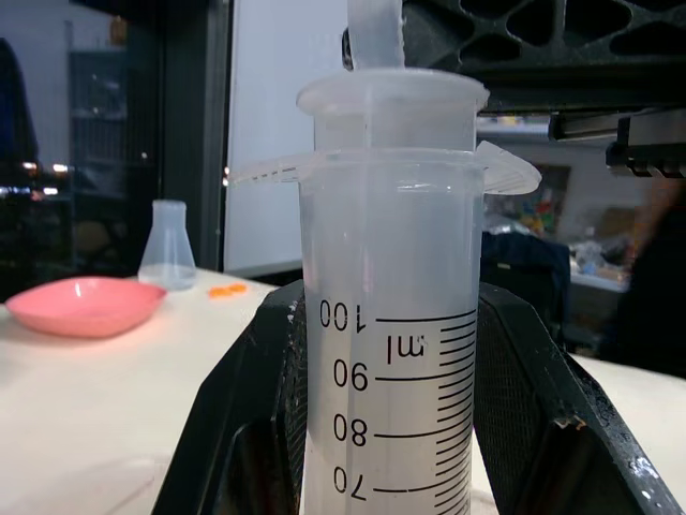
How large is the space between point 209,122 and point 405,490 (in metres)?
0.998

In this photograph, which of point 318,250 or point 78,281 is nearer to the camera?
point 318,250

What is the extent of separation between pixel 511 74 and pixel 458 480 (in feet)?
0.249

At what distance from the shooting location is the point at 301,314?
0.278 ft

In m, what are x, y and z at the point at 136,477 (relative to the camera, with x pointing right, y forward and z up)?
(-0.135, 0.272, -0.144)

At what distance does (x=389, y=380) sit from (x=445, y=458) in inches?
0.80

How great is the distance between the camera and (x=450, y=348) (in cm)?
7.6

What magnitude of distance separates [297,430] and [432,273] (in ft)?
0.116

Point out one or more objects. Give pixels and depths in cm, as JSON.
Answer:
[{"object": "syringe barrel", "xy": [391, 321], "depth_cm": 7.3}]

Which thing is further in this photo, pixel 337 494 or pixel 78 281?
pixel 78 281

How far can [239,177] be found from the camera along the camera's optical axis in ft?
0.283

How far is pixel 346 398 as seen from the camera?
7.7 cm

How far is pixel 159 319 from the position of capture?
56.6 cm

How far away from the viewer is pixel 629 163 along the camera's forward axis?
8.3cm

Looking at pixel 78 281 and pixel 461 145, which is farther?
pixel 78 281

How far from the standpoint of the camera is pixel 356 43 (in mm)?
72

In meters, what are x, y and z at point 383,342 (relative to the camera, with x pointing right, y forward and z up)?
(0.007, 0.074, -0.015)

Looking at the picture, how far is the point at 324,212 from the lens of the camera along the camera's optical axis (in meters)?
0.077
